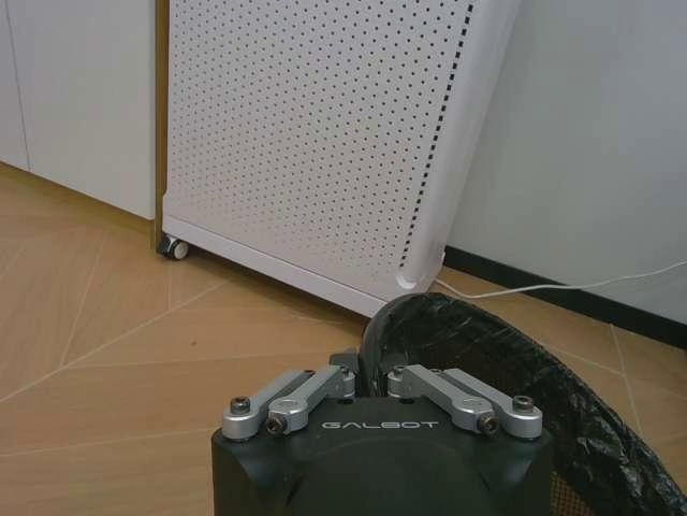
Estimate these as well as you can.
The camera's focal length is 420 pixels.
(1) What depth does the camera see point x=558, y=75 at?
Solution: 36.9in
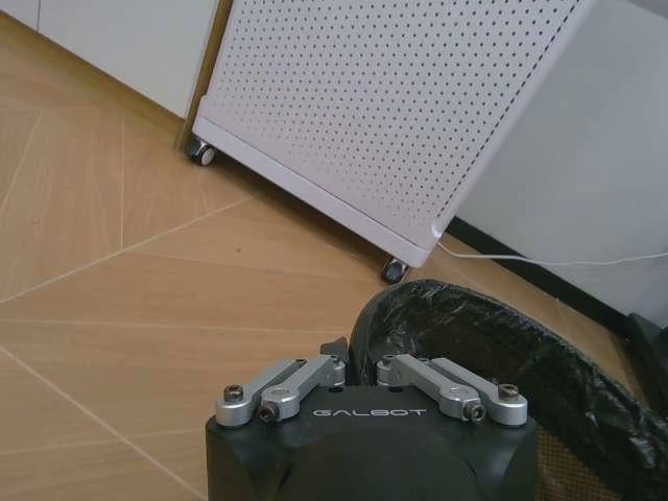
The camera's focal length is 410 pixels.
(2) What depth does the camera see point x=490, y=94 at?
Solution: 25.8in
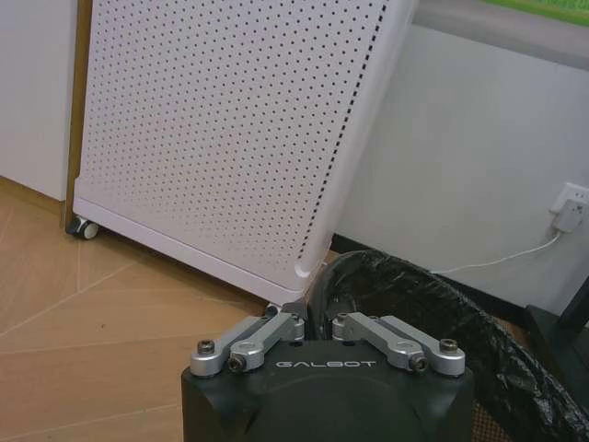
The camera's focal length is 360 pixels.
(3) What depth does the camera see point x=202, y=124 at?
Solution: 26.1in
